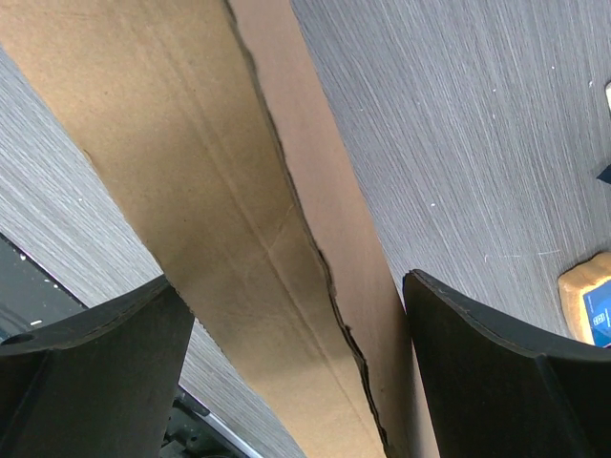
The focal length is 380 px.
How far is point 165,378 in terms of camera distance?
115 mm

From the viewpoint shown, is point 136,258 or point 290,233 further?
point 136,258

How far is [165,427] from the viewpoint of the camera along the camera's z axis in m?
0.117

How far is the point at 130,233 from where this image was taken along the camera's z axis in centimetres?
28.4

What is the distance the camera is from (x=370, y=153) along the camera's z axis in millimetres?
307

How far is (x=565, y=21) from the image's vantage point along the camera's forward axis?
0.304 meters

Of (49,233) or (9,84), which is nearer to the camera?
(9,84)

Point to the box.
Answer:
(239,239)

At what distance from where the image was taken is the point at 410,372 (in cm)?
12.9

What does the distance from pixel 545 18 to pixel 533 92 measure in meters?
0.056

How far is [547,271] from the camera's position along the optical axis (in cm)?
41.4

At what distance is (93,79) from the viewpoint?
0.245ft

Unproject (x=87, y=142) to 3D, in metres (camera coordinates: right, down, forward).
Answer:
(-0.048, -0.019, 0.080)

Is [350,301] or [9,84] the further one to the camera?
[9,84]

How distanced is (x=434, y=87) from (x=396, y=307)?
23.0 cm

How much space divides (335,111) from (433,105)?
0.085 m

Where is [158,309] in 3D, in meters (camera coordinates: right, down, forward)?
(-0.043, 0.023, 0.108)

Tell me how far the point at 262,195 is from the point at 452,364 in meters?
0.068
